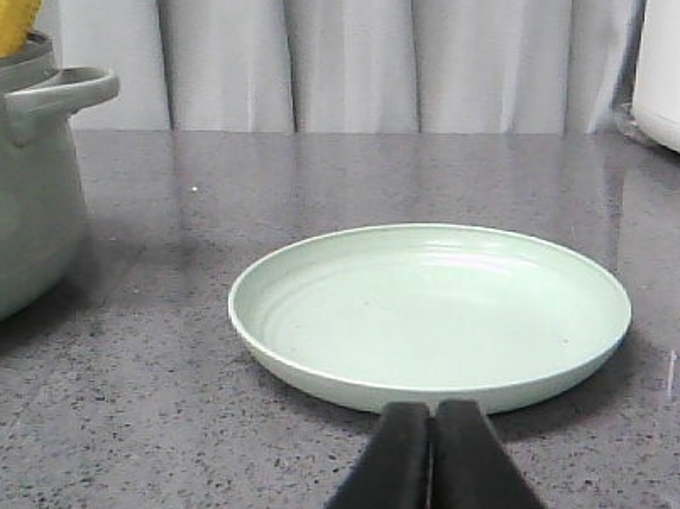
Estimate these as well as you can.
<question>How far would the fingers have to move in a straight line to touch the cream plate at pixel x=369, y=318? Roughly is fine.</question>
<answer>32 cm.</answer>
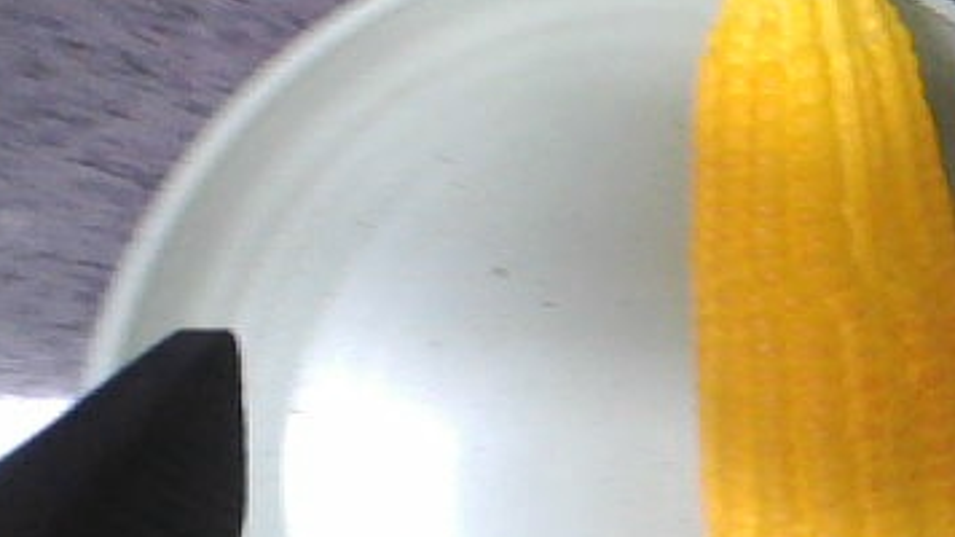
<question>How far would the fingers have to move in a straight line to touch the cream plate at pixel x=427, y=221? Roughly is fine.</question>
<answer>14 cm.</answer>
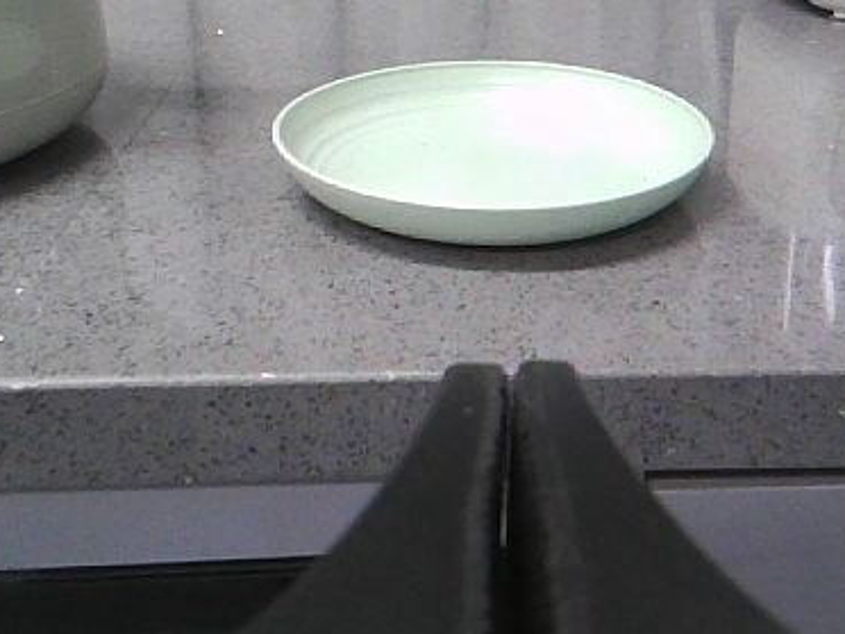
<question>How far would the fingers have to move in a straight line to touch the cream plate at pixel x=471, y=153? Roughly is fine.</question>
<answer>42 cm.</answer>
